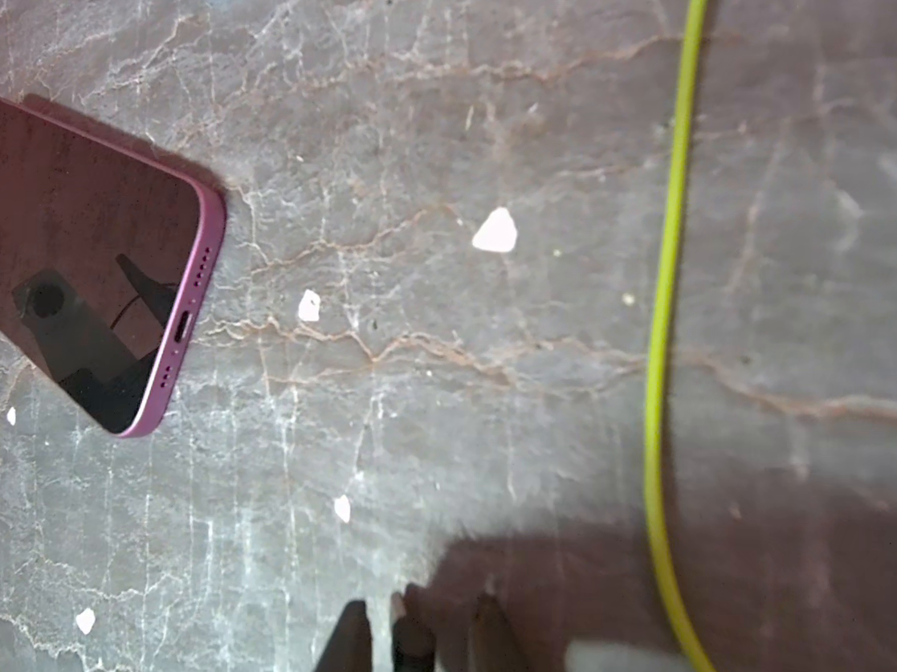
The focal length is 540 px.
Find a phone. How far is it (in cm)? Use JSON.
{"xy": [87, 236], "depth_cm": 17.0}
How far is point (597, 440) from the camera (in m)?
0.092
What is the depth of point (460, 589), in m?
0.101
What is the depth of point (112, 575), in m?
0.156
